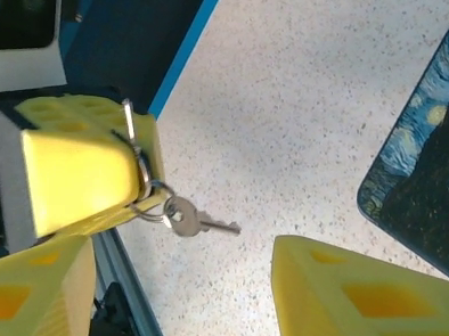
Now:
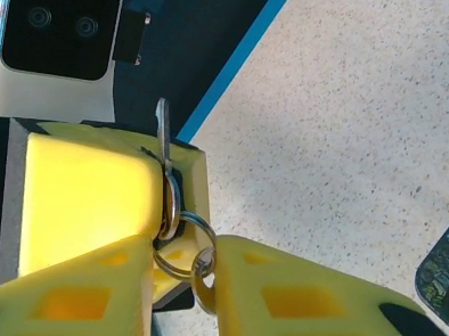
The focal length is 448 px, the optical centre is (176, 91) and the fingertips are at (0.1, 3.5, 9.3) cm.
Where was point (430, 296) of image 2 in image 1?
[369, 210]
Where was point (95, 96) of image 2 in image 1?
[46, 61]
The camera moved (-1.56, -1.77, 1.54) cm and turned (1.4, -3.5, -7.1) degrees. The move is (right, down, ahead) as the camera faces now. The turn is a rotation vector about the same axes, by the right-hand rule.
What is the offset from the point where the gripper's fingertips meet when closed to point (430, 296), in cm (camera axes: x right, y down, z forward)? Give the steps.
Match in image 1: (369, 210)
Lens distortion: small
Corrected for the turn = (369, 210) rotated by (-1.4, 3.5, 7.1) degrees = (386, 251)
Parallax in y = 251 - 296 = -45 px
Pixels from centre = 251 - 91 = 160 px
Depth = (focal length × move down - pixels from centre × move ahead) / parallax = (448 × (-1.77) - 160 × 1.54) / (-45) = (-792.96 - 246.4) / (-45) = -1039.36 / (-45) = 23.1 cm
Right of the camera ≈ 13.3 cm
Down from the camera ≈ 10.8 cm
From the fingertips = (right, down, depth) - fingertips = (13.3, 10.8, 23.1) - (0.1, 3.5, 9.3) = (13.2, 7.3, 13.8) cm
Between the fingers? no
